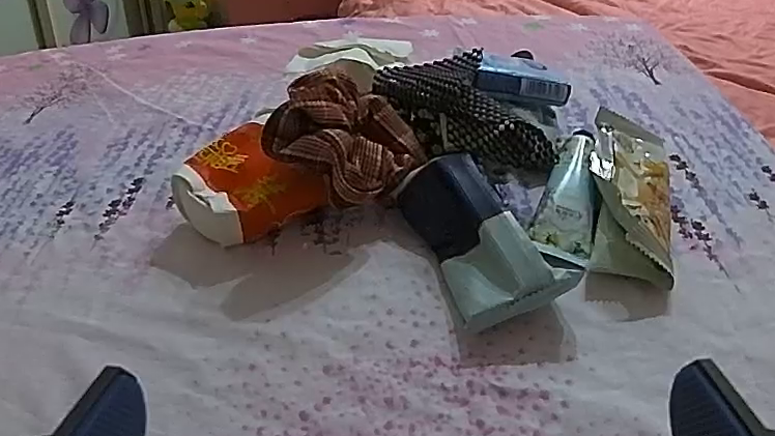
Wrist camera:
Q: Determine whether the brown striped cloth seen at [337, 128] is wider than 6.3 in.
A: nope
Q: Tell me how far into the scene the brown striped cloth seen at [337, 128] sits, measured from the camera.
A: It's roughly 346 mm from the lens.
